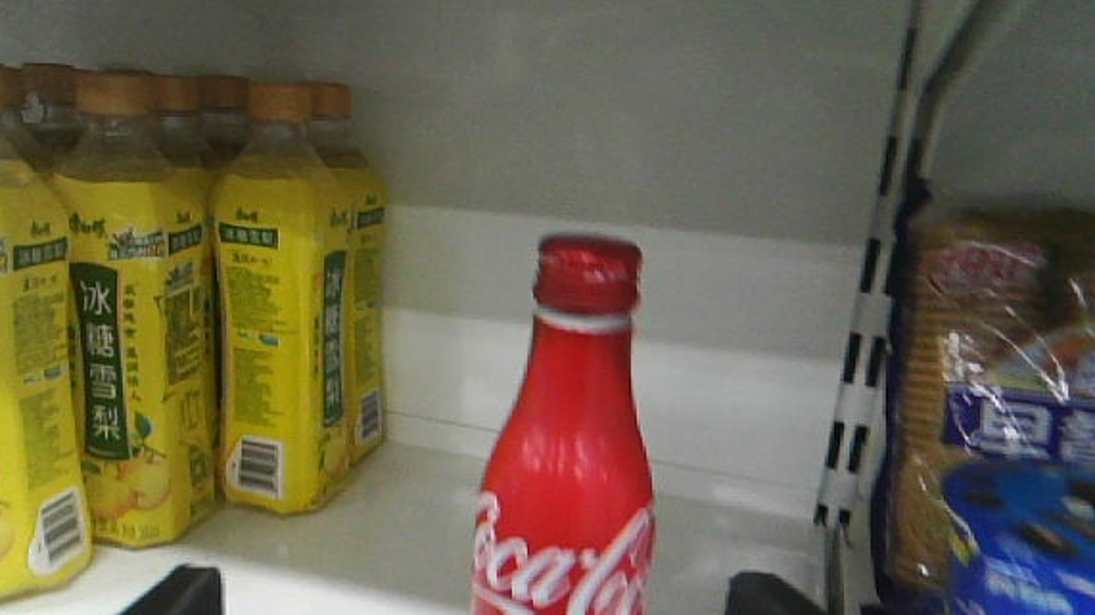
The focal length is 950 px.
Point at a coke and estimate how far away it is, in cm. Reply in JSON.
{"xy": [562, 568], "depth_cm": 25.2}
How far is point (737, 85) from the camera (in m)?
0.478
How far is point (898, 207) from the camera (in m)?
0.442
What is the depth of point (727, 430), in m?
0.533
